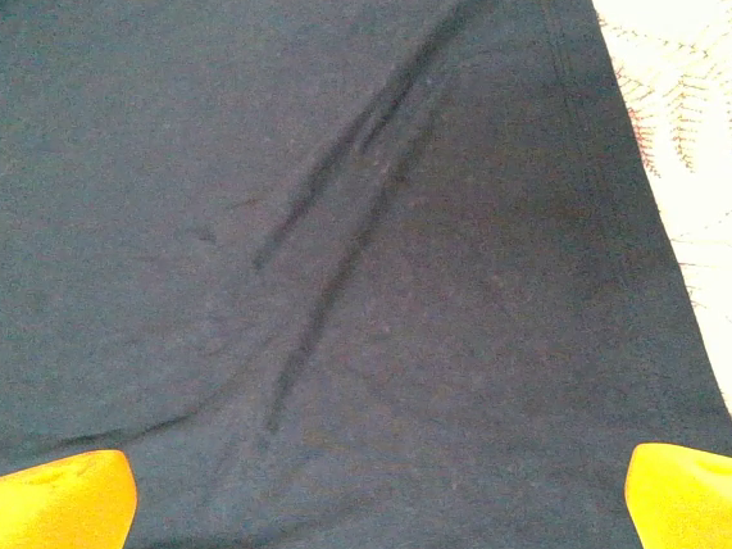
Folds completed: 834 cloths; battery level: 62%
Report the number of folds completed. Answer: 834 cloths
how much further back is the point at [445, 59] compared to the point at [701, 159] Answer: 5.9 cm
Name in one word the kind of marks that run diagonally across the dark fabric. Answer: Creases
I'd like the distance from the camera to the point at [276, 477]. Answer: 25.0 cm
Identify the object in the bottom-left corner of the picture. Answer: It is a yellow gripper fingertip.
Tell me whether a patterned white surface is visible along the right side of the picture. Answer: Yes, it is visible.
Which one is deeper in the image, the flat navy cloth seen at [345, 255] or the point at [605, 200]? Answer: the flat navy cloth seen at [345, 255]
Estimate the distance from the camera to the point at [460, 341]. Answer: 22.8 cm
